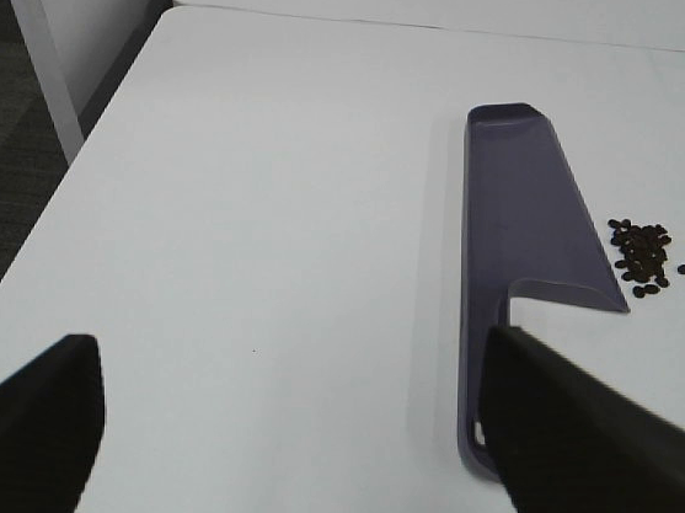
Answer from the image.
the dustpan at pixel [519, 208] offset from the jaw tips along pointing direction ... 0.39 meters
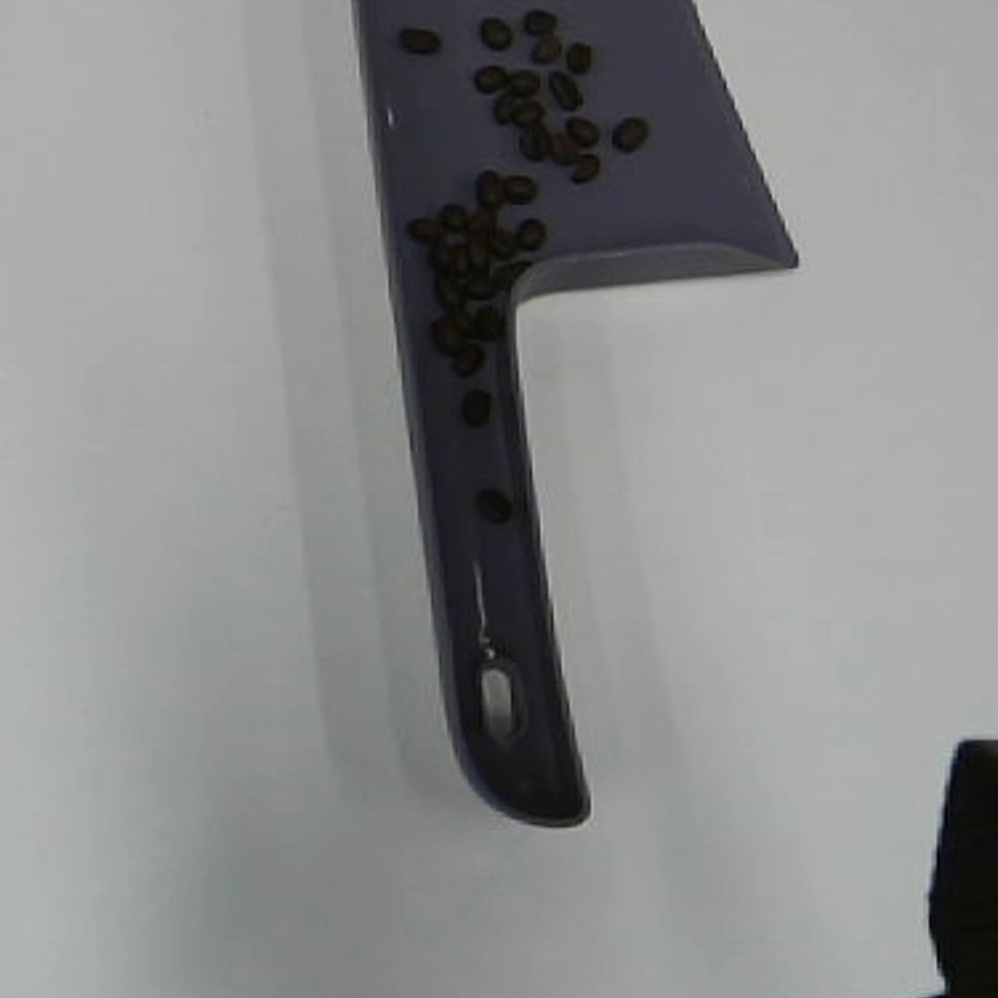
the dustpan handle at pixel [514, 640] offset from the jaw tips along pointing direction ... 0.22 meters
